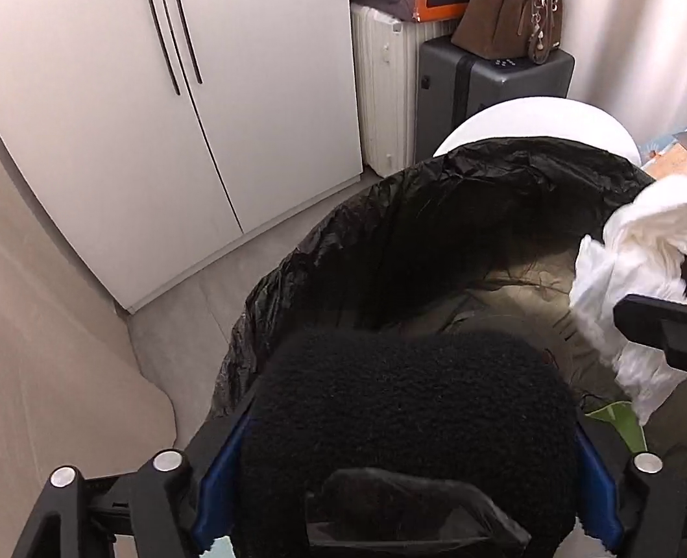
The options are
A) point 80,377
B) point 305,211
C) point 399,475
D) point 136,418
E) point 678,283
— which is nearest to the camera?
point 399,475

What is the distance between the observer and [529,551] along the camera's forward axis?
2.60 inches

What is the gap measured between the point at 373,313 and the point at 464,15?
2.975 ft

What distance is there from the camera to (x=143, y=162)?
95.8 centimetres

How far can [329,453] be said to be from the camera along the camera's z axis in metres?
0.074

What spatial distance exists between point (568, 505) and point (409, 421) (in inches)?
1.63

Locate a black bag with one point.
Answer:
(407, 178)

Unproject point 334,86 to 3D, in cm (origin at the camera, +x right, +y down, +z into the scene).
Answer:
(-4.4, -59.3, 114.1)

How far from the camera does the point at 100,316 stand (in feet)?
3.360

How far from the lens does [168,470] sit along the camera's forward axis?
7.2 centimetres

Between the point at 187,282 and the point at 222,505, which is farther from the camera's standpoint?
the point at 187,282

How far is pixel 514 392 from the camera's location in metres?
0.075

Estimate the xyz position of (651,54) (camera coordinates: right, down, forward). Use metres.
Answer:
(0.751, -0.584, 0.664)

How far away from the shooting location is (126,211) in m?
1.018

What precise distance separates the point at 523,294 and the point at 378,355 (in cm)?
19.3

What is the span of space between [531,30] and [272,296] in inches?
37.39

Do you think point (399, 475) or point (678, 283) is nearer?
point (399, 475)

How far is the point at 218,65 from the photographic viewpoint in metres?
0.896
